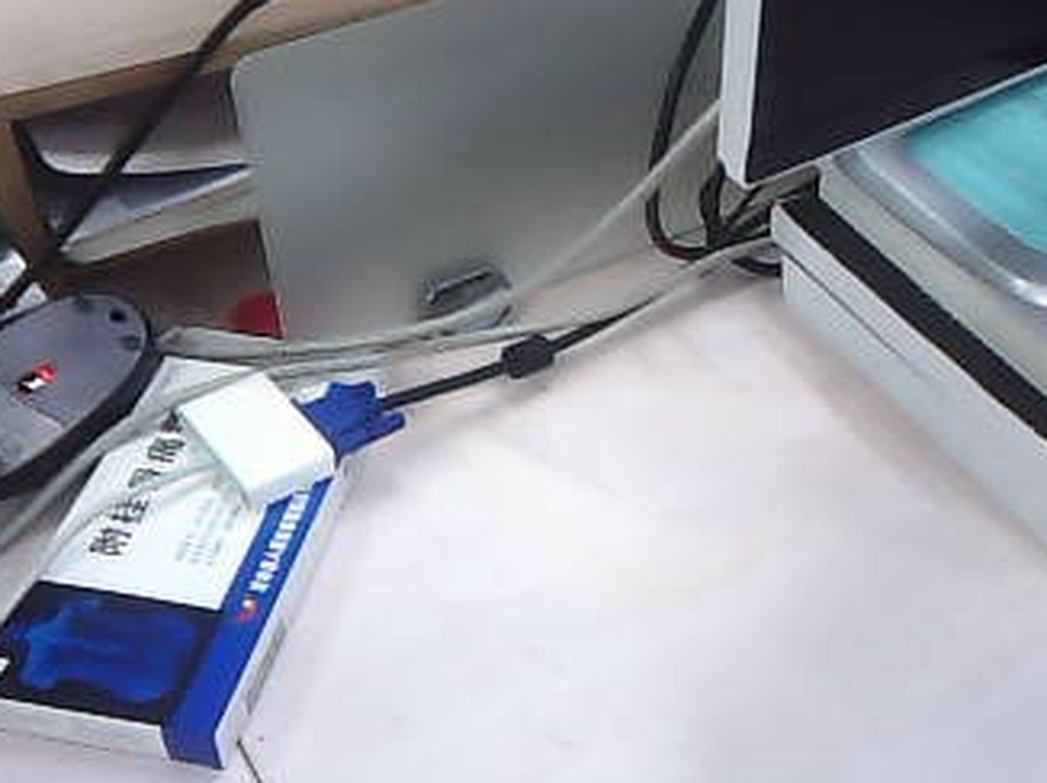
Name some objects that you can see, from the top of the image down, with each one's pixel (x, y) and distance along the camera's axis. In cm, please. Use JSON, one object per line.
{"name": "white cable", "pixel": [643, 303], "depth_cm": 70.9}
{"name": "white cable", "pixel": [239, 348], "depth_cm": 65.1}
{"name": "white power adapter", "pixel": [252, 428], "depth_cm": 60.1}

